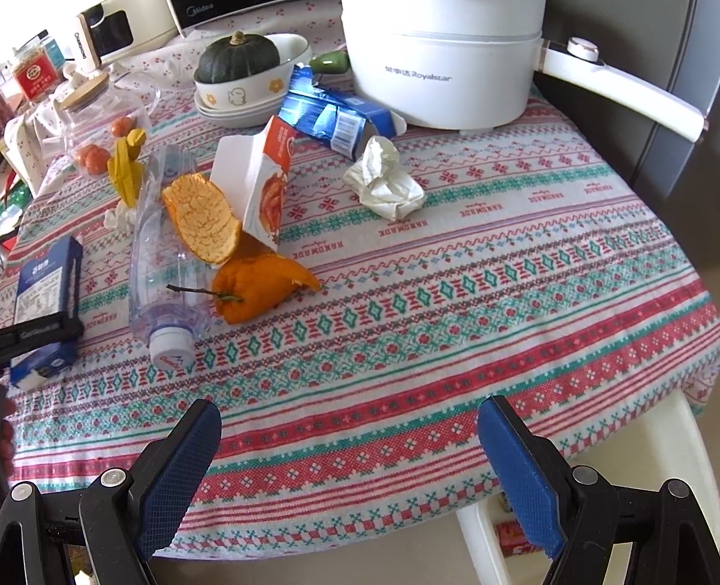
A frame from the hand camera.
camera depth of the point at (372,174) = 25.3 centimeters
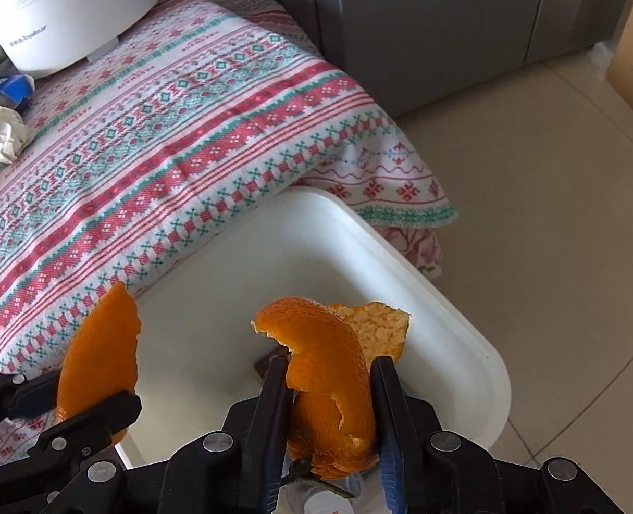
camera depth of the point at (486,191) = 53.0 centimeters
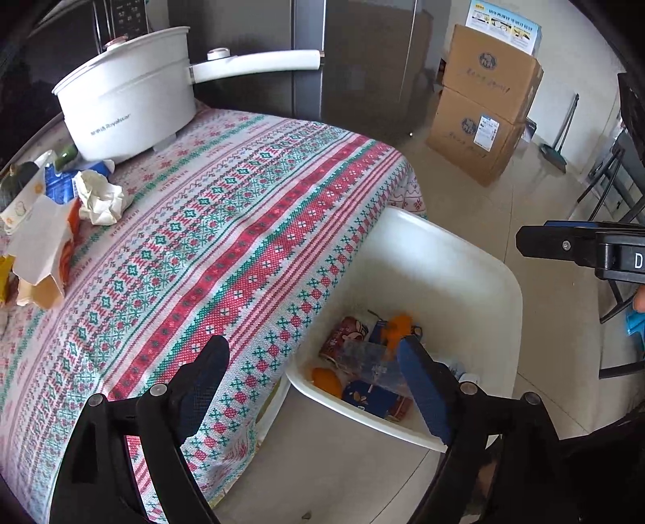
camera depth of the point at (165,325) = 13.8 centimeters
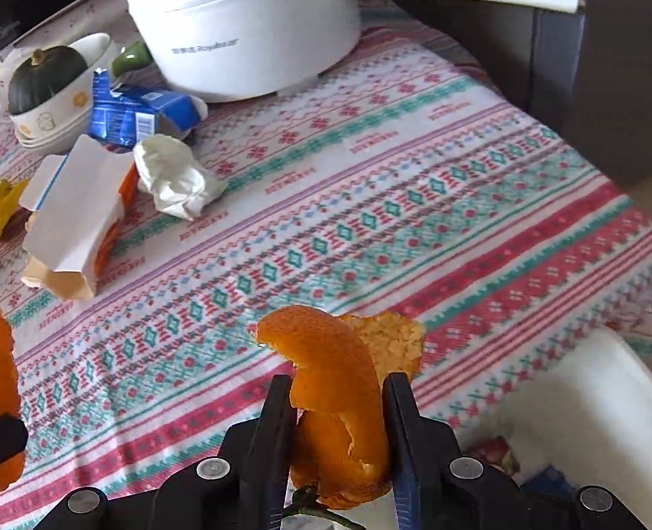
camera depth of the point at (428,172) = 27.8 centimeters
